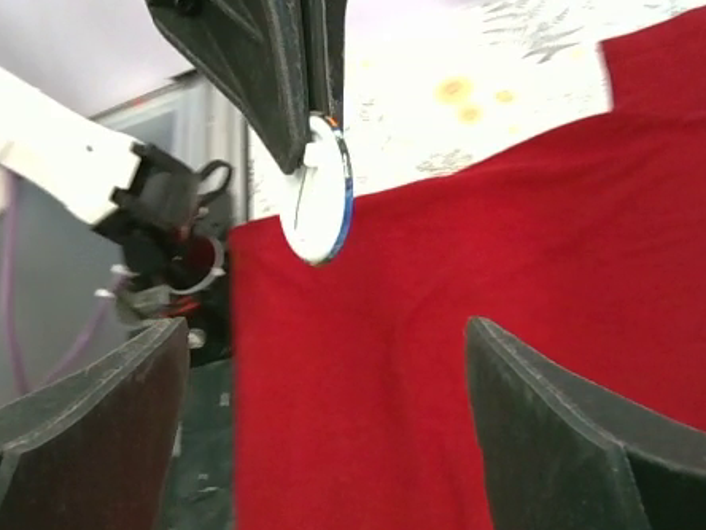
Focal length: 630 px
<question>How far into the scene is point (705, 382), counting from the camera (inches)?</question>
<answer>approximately 16.3 in</answer>
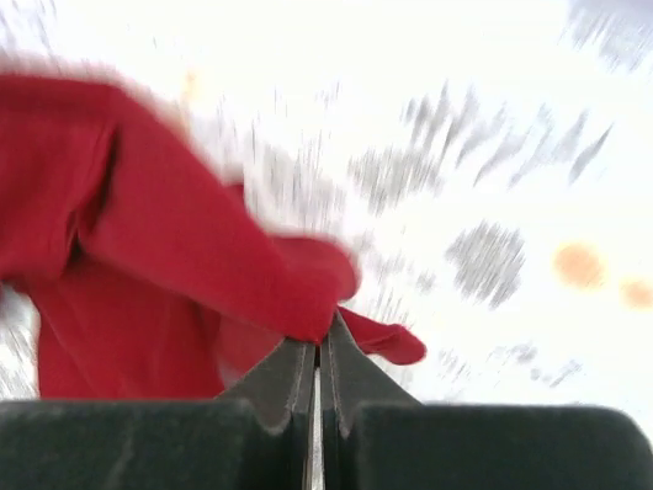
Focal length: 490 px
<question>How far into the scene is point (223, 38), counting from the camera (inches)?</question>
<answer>approximately 17.0 in</answer>
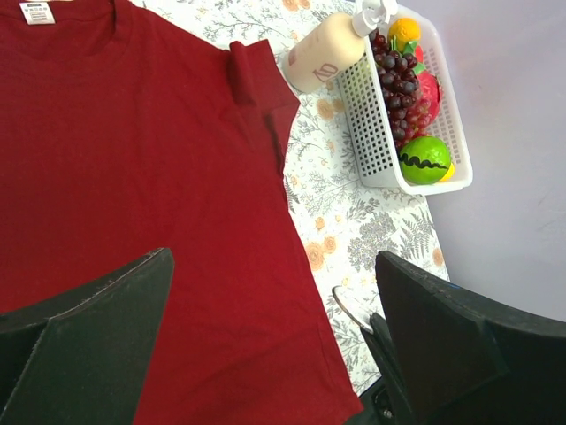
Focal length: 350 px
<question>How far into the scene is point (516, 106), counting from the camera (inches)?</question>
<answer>approximately 25.4 in</answer>
